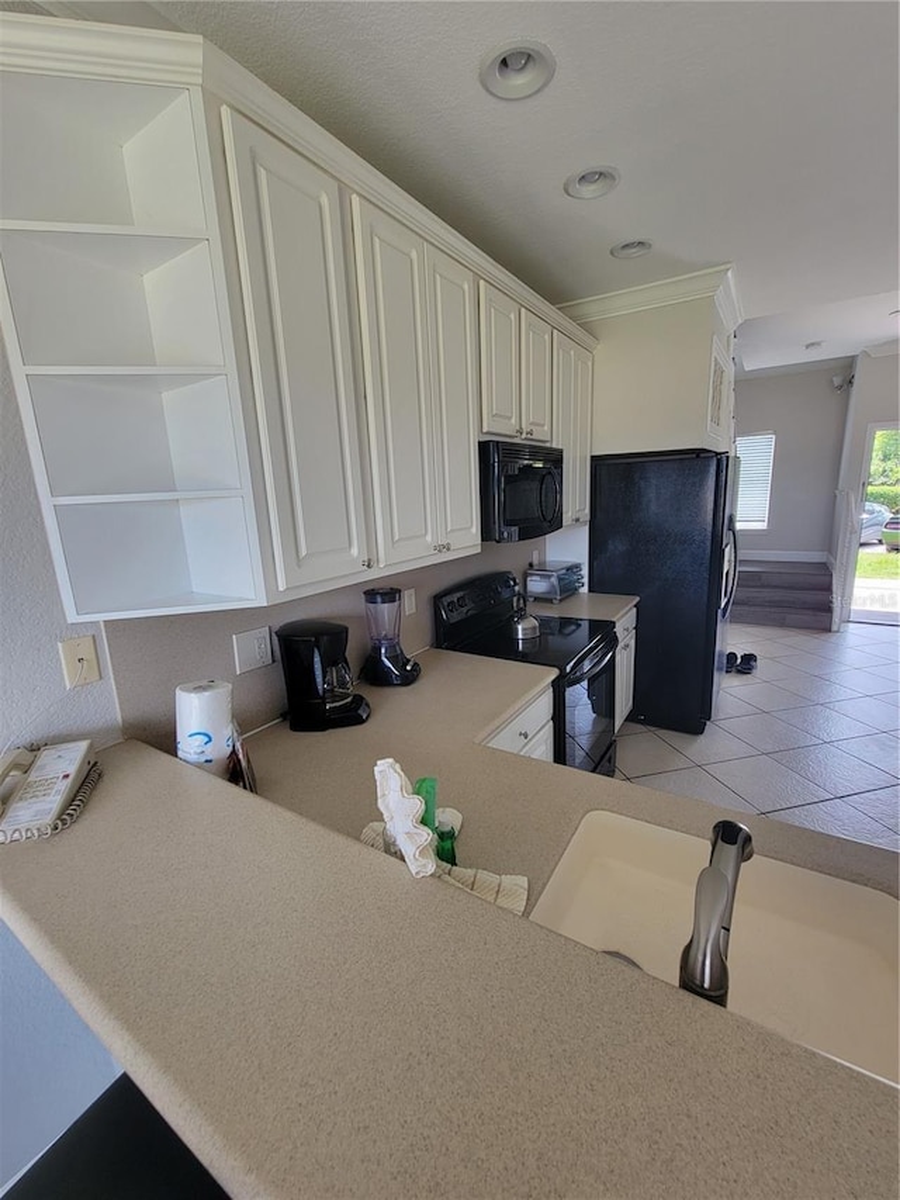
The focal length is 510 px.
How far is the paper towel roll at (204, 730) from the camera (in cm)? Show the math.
Edges: (216, 681), (216, 775)
Actual span ≈ 21.3 cm
Apparent span = 775 − 681 = 94 px
Depth = focal length × actual span / apparent span = 510 × 21.3 / 94 = 115.6 cm
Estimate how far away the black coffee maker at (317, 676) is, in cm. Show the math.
Edges: (315, 619), (331, 729)
Actual span ≈ 32.5 cm
Apparent span = √((331 − 315)² + (729 − 619)²) = 111 px
Depth = focal length × actual span / apparent span = 510 × 32.5 / 111 = 149.3 cm
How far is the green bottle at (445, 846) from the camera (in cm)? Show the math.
Edges: (451, 825), (451, 866)
Actual span ≈ 7.1 cm
Apparent span = 866 − 825 = 41 px
Depth = focal length × actual span / apparent span = 510 × 7.1 / 41 = 88.3 cm
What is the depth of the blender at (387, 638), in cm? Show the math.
Edges: (389, 587), (389, 688)
Actual span ≈ 35.4 cm
Apparent span = 688 − 587 = 101 px
Depth = focal length × actual span / apparent span = 510 × 35.4 / 101 = 178.8 cm
